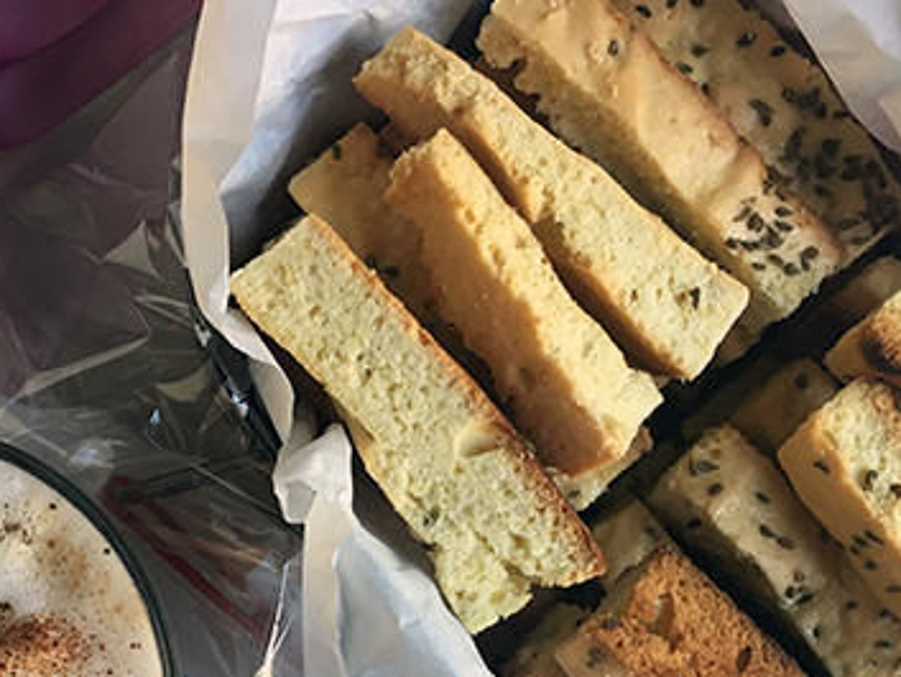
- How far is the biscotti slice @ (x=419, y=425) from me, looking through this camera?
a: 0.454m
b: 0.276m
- b
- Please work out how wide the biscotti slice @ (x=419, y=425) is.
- 0.022m
